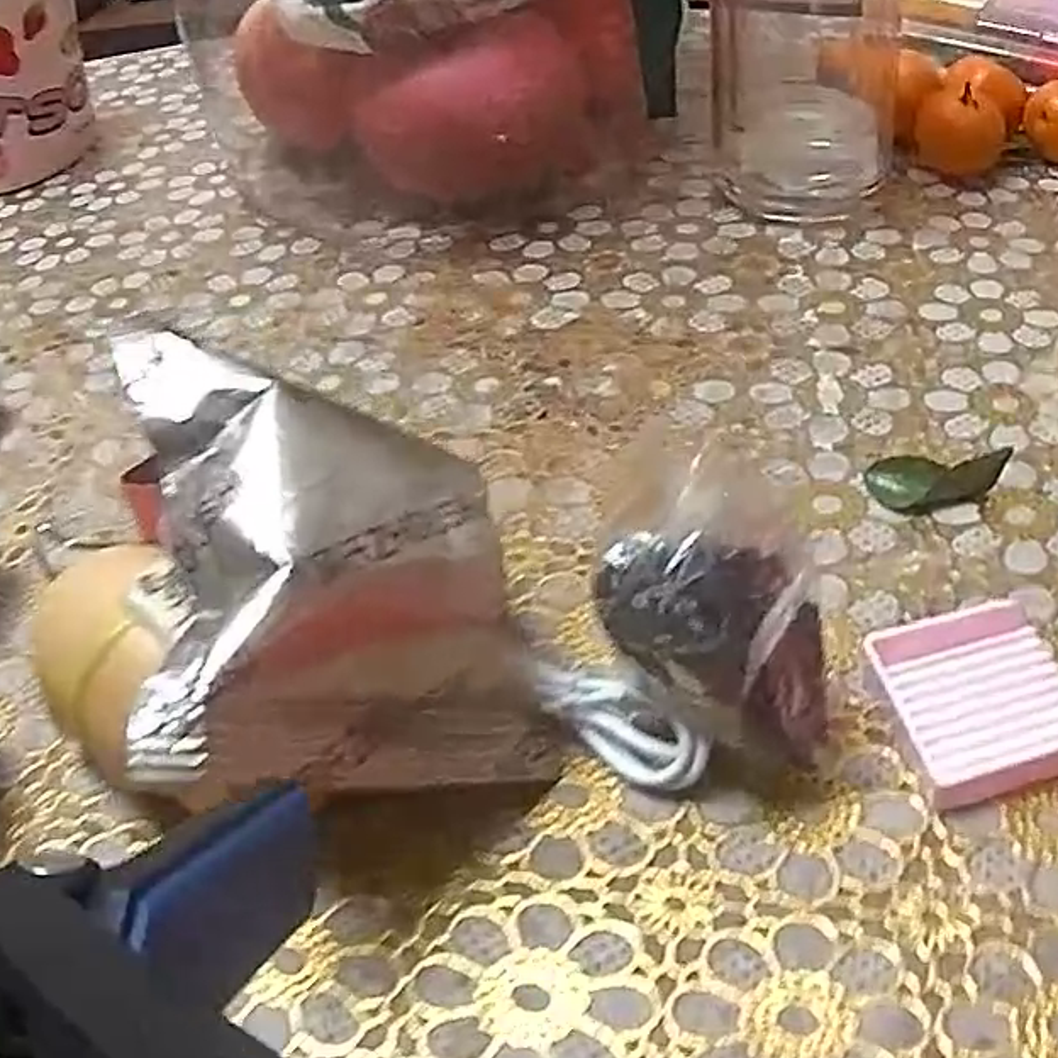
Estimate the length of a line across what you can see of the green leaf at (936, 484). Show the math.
Physical size: about 3.5 cm
Endpoints: (864, 489), (999, 480)
Apparent size = sqrt((999 - 864)^2 + (489 - 480)^2) = 135 px
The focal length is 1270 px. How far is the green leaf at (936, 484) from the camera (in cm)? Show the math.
Distance = focal length * physical size / apparent size = 1270 * 3.5 / 135 = 32.9 cm
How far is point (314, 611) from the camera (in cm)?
20.2
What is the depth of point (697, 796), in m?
0.249
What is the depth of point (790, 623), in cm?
23.4
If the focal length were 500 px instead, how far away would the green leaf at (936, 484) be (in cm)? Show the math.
Distance = focal length * physical size / apparent size = 500 * 3.5 / 135 = 13.0 cm
